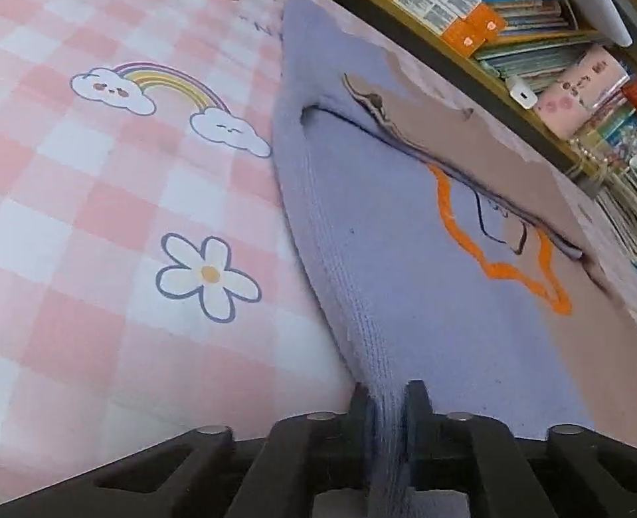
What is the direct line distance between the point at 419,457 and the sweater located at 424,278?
Roughly 5.9 inches in a straight line.

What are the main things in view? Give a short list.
Folded garment, checked cloth, shelf, books, black gripper

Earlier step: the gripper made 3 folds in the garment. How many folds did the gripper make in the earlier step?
3 folds

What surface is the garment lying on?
It is lying on a pink and white checked cloth with printed designs.

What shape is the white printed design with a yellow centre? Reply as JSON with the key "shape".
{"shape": "flower"}

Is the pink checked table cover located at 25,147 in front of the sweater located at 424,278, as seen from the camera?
Yes

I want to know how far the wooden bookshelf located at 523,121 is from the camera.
It's about 29.4 inches away.

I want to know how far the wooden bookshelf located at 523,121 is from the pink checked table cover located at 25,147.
Best guess: 30.0 inches.

